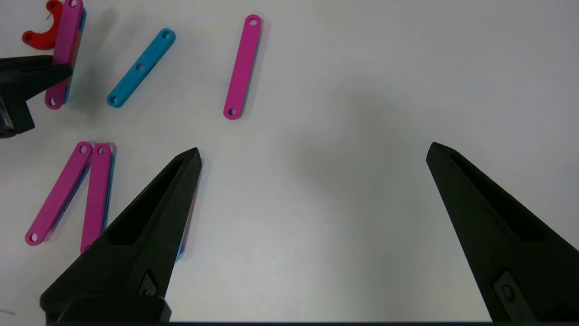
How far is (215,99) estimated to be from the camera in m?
0.352

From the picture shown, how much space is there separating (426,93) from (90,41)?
1.379 ft

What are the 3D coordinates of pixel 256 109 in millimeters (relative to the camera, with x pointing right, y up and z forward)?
(-42, 68, 348)

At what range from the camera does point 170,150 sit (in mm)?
347

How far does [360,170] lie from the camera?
0.331 metres

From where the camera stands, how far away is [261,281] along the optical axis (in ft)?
1.049

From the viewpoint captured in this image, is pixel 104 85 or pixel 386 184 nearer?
pixel 386 184

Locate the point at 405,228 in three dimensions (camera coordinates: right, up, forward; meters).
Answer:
(0.124, -0.067, 0.319)

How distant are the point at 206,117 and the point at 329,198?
0.172 m

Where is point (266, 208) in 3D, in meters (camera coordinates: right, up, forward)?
(-0.028, -0.047, 0.331)

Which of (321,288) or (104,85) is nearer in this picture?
(321,288)

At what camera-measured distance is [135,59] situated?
0.365 m

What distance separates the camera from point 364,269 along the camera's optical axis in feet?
1.035

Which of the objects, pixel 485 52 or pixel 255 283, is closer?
pixel 255 283

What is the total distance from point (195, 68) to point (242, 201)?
0.173 m

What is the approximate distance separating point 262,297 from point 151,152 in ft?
0.688

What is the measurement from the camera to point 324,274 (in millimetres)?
317

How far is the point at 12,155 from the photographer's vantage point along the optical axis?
0.357 meters

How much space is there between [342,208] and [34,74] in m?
0.326

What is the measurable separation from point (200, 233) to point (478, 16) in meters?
0.414

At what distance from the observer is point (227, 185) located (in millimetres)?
337
